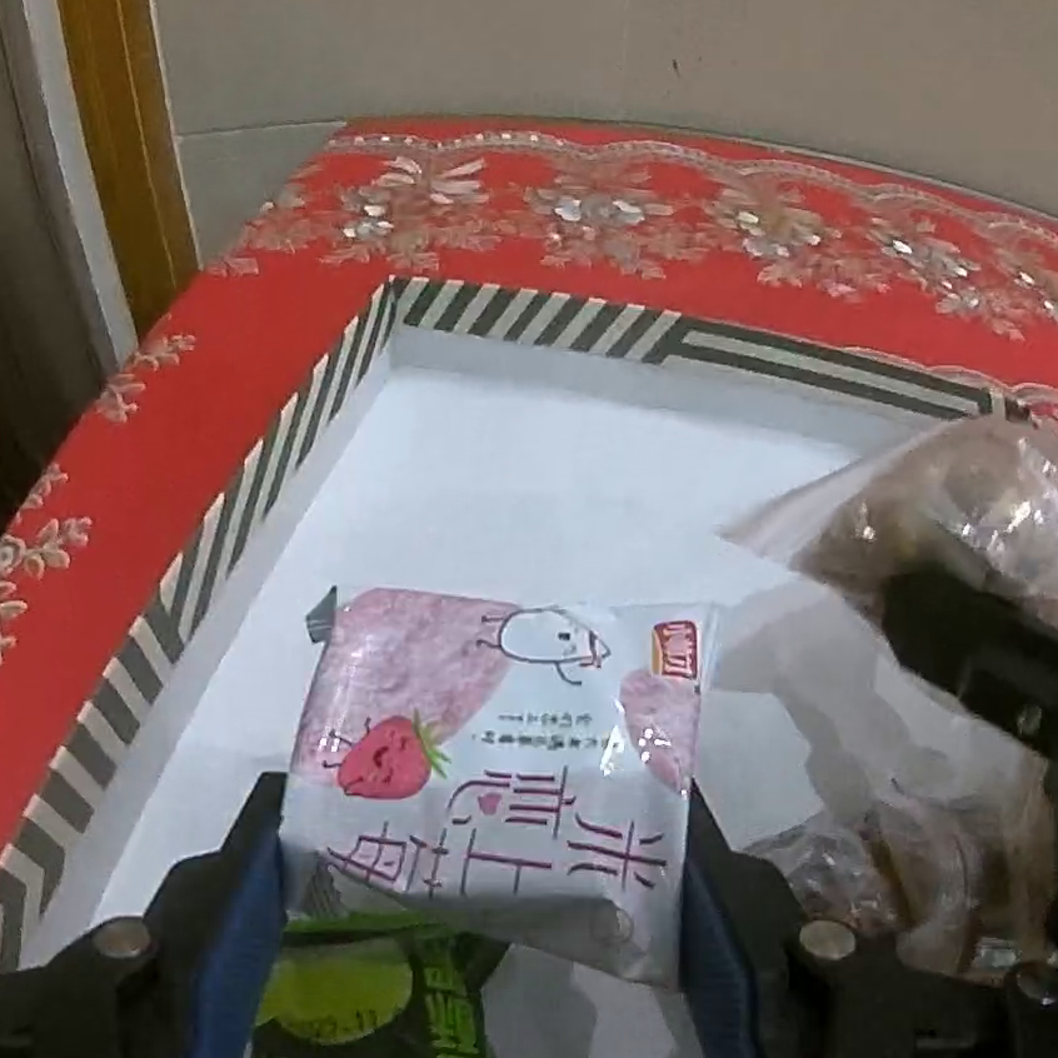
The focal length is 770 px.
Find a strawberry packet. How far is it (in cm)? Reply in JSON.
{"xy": [492, 765], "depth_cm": 10.4}
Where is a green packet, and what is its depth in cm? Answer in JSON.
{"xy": [367, 1036], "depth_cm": 10.1}
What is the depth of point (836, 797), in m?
0.158
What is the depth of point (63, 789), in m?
0.130
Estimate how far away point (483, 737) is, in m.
0.107
